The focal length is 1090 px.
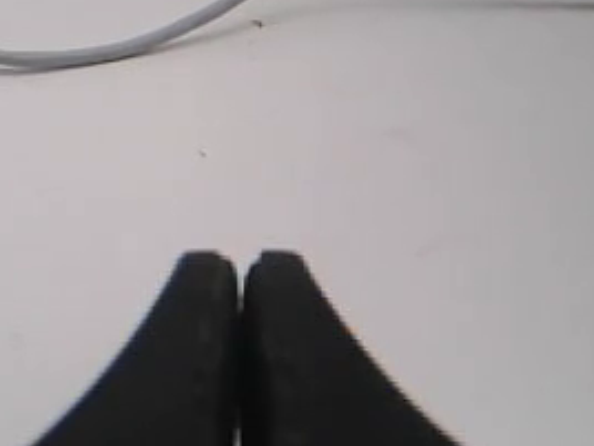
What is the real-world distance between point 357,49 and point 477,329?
0.563 ft

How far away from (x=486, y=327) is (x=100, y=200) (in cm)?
15.3

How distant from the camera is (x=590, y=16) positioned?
504 mm

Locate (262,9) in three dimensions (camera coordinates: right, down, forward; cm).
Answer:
(-1.6, -10.3, 52.2)

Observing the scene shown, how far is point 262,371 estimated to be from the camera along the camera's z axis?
9.5 cm

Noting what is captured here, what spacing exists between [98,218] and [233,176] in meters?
0.055

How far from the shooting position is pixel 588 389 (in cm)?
34.6

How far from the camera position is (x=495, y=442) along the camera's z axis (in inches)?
13.13

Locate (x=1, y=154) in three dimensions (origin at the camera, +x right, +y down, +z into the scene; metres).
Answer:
(-0.122, -0.028, 0.446)

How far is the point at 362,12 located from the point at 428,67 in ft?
0.188

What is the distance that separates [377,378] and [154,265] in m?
0.307

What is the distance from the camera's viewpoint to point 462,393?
0.347m

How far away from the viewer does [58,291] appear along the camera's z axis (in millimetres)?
385

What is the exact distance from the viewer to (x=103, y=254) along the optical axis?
398 millimetres

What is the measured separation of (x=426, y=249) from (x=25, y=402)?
146 millimetres

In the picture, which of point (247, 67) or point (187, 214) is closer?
point (187, 214)

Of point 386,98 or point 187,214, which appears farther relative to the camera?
point 386,98

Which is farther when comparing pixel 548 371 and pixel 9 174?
pixel 9 174

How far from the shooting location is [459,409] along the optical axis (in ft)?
1.124

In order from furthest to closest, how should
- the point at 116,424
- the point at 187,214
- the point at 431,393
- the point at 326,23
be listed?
1. the point at 326,23
2. the point at 187,214
3. the point at 431,393
4. the point at 116,424

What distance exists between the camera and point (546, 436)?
0.335m

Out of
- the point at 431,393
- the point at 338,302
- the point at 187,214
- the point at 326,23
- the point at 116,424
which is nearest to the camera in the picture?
the point at 116,424

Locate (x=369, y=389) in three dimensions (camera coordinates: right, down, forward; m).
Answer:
(0.006, 0.013, 0.090)
